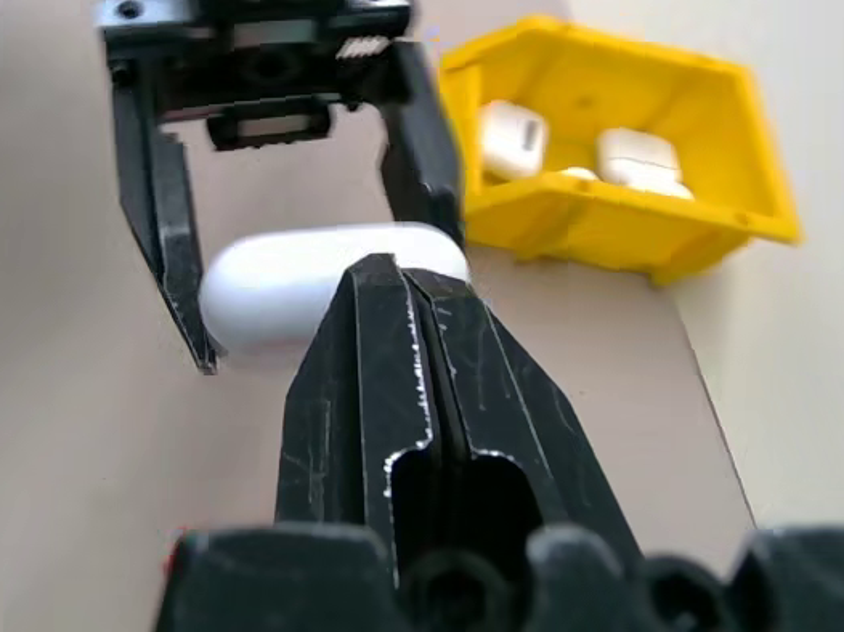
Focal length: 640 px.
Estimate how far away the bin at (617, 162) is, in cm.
36.7
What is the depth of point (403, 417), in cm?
6.1
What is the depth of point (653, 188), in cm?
37.5
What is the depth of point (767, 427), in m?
0.344
